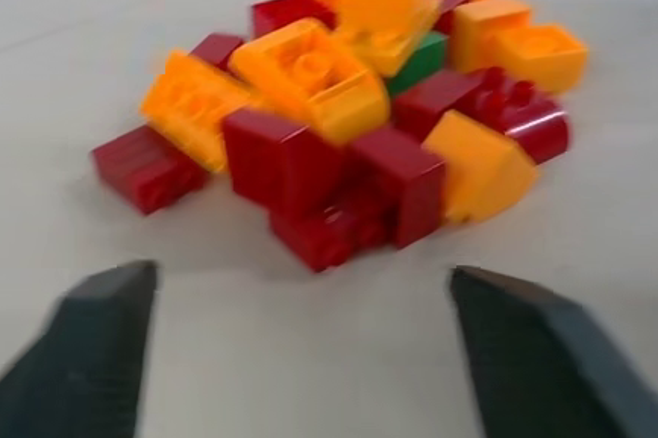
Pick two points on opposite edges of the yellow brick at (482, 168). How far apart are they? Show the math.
Actual size: about 3.3 cm
Endpoints: (468, 117), (496, 213)
Size in the image = sqrt((496 - 468)^2 + (213 - 117)^2) = 100 px
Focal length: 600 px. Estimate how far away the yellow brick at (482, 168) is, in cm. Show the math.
Distance from the camera = focal length * actual size / size in the image = 600 * 3.3 / 100 = 19.8 cm
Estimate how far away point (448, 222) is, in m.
0.20
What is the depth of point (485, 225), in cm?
20.0
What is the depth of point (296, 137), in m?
0.18
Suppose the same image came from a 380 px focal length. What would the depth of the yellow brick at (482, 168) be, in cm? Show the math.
Distance from the camera = focal length * actual size / size in the image = 380 * 3.3 / 100 = 12.5 cm
